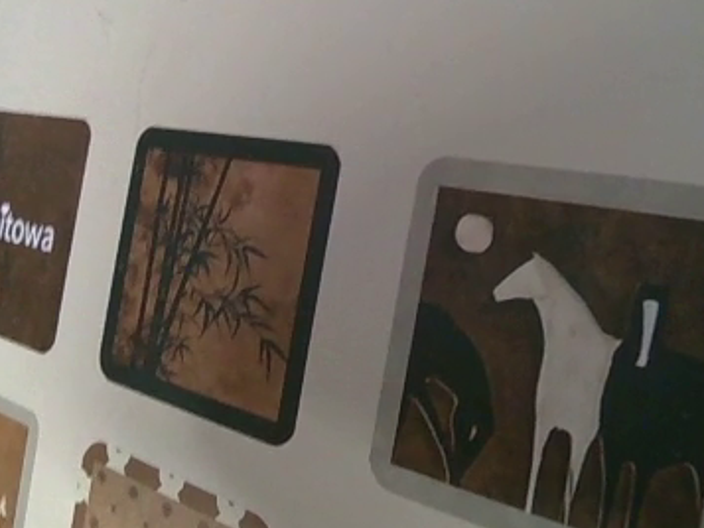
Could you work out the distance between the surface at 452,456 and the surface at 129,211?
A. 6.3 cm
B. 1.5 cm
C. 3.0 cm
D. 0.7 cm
A.
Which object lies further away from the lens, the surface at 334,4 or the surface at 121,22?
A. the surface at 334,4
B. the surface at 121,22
B.
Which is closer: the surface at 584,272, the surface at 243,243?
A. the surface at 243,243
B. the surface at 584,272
B.
